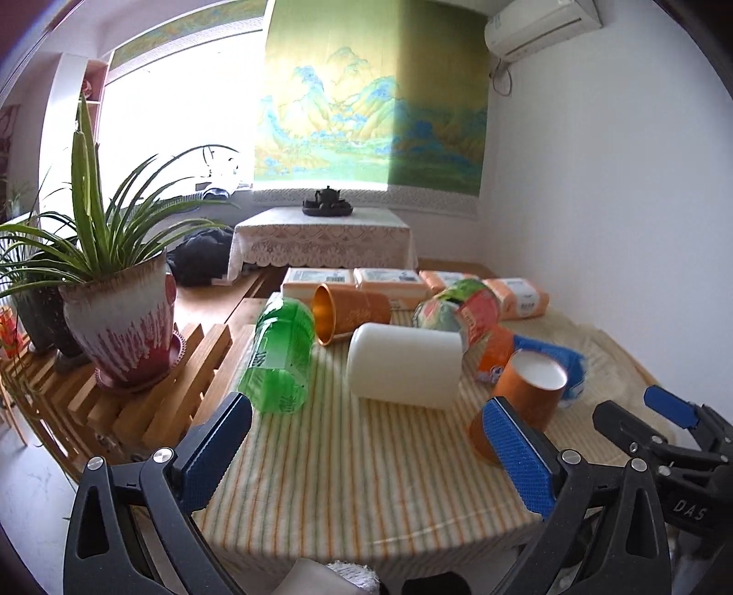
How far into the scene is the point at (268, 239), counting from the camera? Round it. about 1.06m
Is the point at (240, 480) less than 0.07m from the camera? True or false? false
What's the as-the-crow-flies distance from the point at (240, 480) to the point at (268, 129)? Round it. about 1.84m
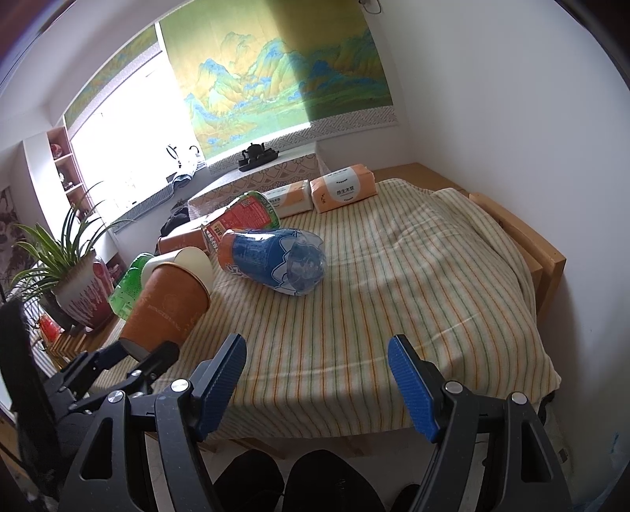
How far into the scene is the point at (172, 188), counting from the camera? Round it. about 1.69m
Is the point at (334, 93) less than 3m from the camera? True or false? true
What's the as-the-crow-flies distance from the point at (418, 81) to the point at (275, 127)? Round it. about 1.04m
